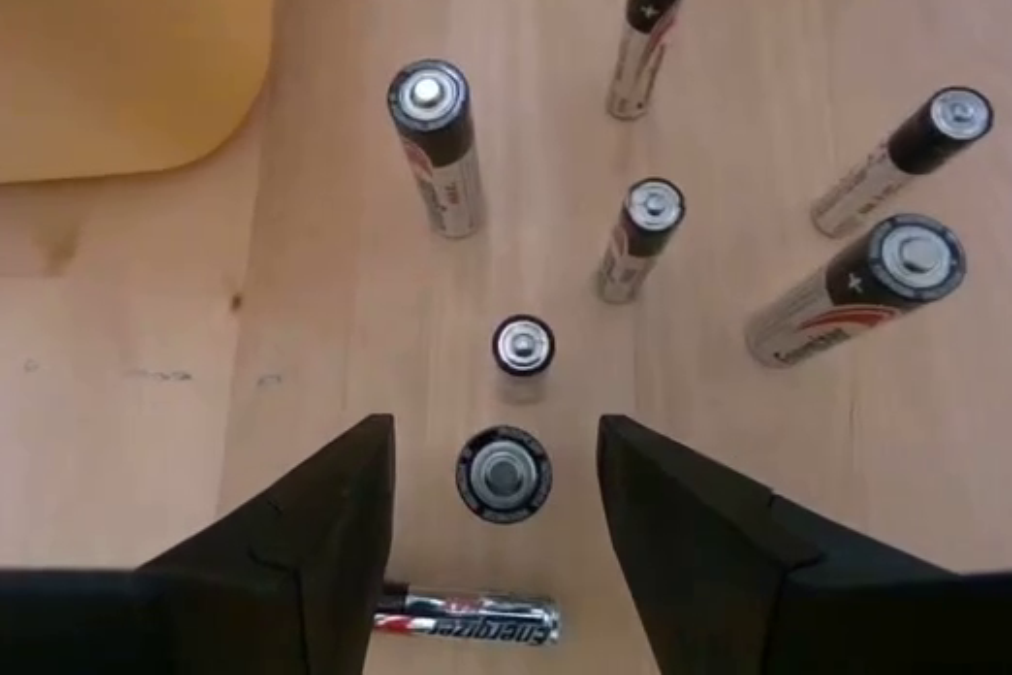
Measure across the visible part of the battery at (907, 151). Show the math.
True span: about 4.1 cm
Edge pixels: (814, 220), (983, 97)
Span in pixels = sqrt((983 - 814)^2 + (220 - 97)^2) = 209 px
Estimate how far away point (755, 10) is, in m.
0.155
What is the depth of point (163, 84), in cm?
12.8
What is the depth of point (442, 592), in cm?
13.0
